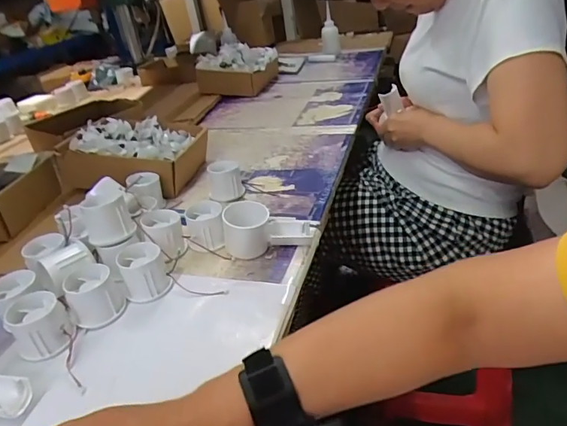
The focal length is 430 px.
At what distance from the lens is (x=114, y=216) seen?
0.521 metres

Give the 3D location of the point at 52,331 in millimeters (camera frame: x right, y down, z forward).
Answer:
(-241, 124, 454)

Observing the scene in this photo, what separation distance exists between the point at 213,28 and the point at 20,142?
1.082 m

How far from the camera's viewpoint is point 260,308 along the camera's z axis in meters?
0.489

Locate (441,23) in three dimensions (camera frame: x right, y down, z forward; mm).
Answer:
(265, -319, 730)

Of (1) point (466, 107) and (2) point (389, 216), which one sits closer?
(1) point (466, 107)

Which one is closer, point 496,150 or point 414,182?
point 496,150

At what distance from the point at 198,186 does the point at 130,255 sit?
0.866 ft

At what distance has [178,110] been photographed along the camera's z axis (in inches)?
54.42

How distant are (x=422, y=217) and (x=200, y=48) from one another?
43.98 inches

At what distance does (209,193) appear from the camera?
723 mm

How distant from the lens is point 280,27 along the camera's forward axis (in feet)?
5.913

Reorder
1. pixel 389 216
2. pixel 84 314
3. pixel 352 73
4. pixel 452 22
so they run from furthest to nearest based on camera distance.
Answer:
pixel 352 73
pixel 389 216
pixel 452 22
pixel 84 314

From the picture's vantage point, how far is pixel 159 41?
5.776ft

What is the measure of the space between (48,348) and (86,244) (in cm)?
13.1

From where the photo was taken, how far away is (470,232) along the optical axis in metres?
0.764

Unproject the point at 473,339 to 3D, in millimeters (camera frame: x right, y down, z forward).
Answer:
(136, 91, 311)

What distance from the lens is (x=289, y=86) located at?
121.6 cm

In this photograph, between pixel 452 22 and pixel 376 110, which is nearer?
pixel 452 22

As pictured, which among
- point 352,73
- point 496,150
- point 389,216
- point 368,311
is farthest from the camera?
point 352,73

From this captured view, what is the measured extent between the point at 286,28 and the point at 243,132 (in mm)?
1068

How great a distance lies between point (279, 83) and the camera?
4.117 feet

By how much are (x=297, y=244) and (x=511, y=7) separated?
1.362ft
